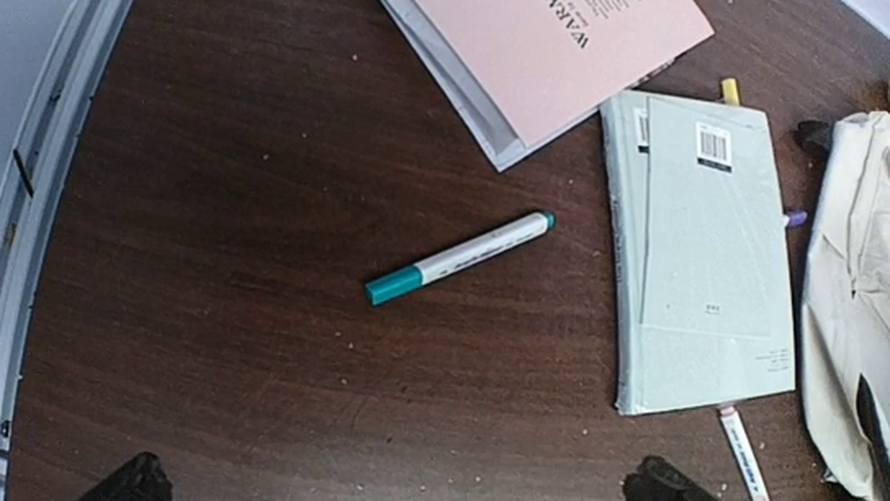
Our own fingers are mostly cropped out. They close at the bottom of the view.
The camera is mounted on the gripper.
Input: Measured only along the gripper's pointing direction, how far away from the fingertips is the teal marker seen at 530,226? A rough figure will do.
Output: approximately 227 mm
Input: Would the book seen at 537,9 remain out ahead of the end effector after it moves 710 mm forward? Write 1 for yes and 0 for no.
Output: 0
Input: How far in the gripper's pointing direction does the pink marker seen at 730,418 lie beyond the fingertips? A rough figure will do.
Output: approximately 177 mm
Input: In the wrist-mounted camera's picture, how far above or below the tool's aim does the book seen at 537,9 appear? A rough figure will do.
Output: up 69 mm
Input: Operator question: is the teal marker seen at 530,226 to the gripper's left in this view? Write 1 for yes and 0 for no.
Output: 0
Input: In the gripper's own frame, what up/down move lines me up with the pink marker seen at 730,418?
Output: down 186 mm
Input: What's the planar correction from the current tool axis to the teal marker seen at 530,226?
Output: right 79 mm, down 55 mm
